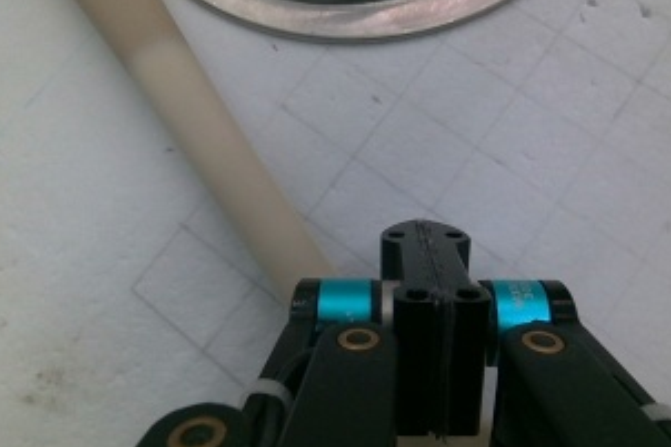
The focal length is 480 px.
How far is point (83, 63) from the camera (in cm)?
13.2
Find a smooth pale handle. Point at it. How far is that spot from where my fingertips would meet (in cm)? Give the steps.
Where the fingertips would meet: at (414, 272), depth ≈ 11.4 cm
Smooth pale handle: at (256, 205), depth ≈ 11.9 cm
Ahead = object depth - fingertip depth = 11.9 - 11.4 = 0.5 cm
Right of the fingertips ≈ -3.8 cm
Down from the fingertips ≈ -1.6 cm
Straight-line distance = √(ahead² + right² + down²) = √(0.5² + (-3.8)² + (-1.6)²) = 4.2 cm
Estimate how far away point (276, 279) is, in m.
0.114
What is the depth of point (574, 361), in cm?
6.4
